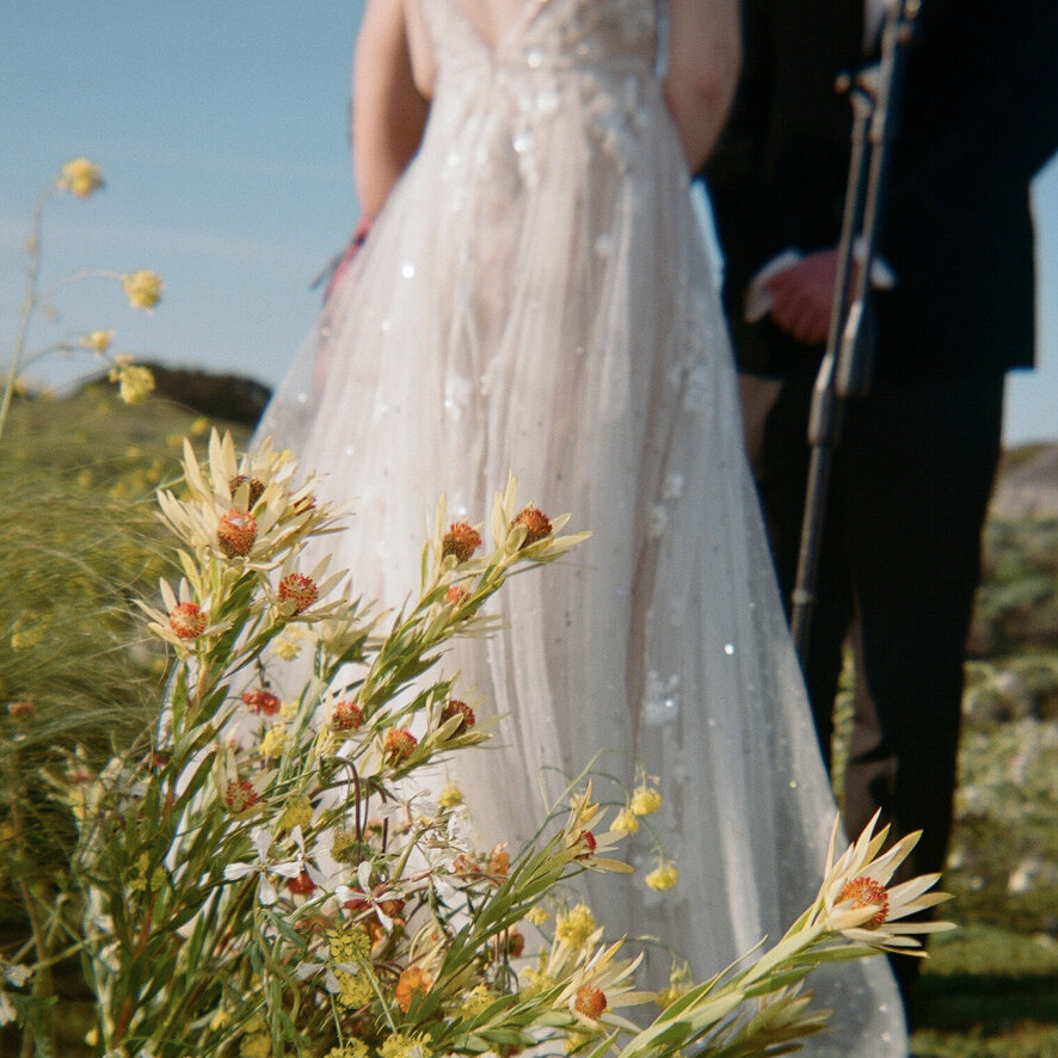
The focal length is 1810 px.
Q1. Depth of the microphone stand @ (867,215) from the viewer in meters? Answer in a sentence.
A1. I'd estimate 2.20 m.

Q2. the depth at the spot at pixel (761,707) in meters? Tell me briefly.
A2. Depth: 2.06 m.

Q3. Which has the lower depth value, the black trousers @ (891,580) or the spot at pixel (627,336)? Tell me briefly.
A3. The spot at pixel (627,336), by the look of it.

